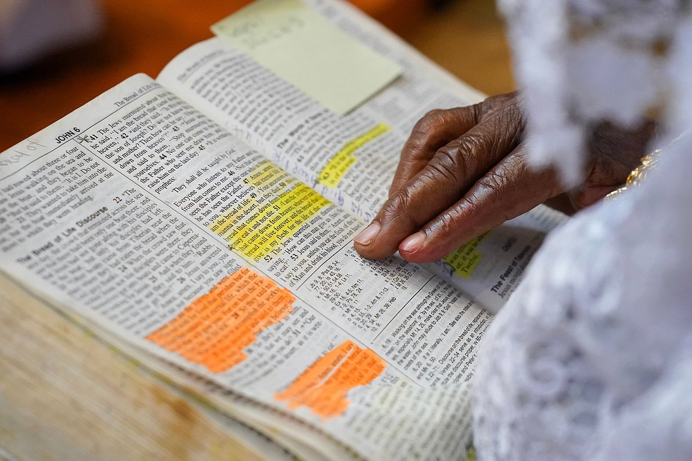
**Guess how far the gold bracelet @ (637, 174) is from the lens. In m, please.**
Roughly 0.454 metres.

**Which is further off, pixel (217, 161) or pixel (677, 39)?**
Pixel (217, 161).

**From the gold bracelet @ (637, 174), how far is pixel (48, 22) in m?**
Roughly 0.326 metres.

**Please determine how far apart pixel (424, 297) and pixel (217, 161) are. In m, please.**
Roughly 0.124 metres.

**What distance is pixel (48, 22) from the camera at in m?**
Roughly 0.509 metres.

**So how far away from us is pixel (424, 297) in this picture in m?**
Roughly 0.450 metres.

